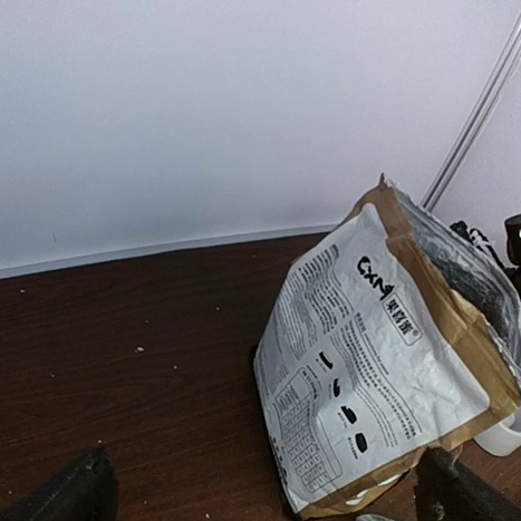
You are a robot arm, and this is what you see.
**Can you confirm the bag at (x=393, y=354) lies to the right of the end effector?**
yes

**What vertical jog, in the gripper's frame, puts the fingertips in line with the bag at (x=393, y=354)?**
3.1 inches down

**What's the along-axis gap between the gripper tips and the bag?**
~6.4 inches

